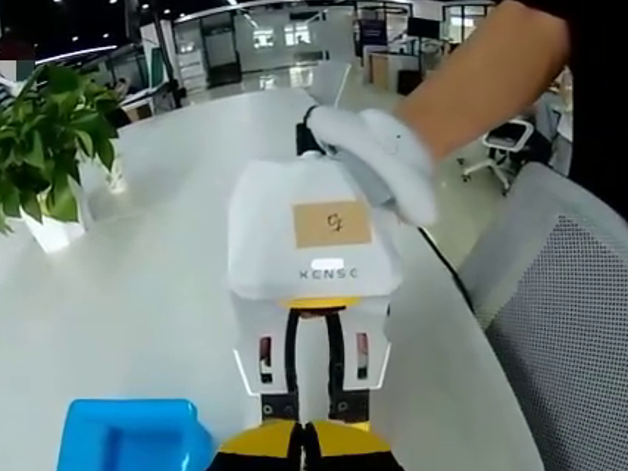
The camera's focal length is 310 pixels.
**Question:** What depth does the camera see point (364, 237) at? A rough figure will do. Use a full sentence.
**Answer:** Point (364, 237) lies at roughly 100mm from the camera.

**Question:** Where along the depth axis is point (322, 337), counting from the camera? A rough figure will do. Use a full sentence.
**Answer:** The camera is separated from point (322, 337) by 278mm.

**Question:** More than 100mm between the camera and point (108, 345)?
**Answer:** yes

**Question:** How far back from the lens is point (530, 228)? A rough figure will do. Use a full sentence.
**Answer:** Point (530, 228) has a depth from the camera of 250mm.

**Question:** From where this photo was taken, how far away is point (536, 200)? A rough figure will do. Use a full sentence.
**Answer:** Along the camera's viewing axis, point (536, 200) is 243mm out.

